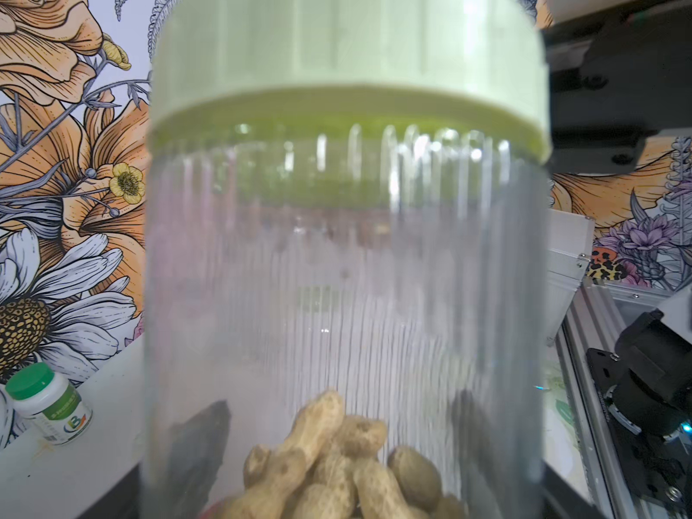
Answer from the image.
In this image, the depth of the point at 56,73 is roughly 38.4 centimetres.
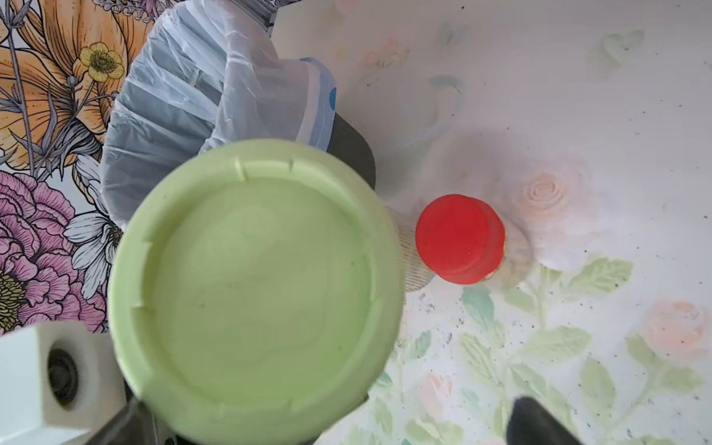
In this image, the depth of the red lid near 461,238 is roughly 33.8 centimetres.
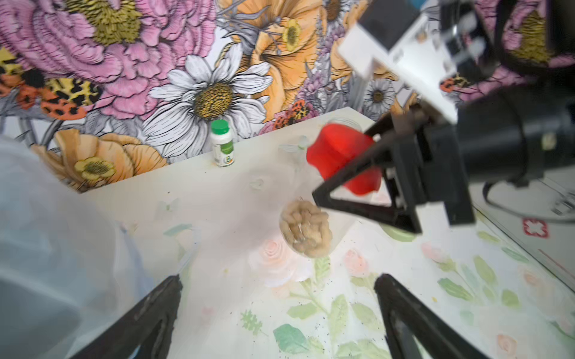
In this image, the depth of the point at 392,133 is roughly 13.9 centimetres.
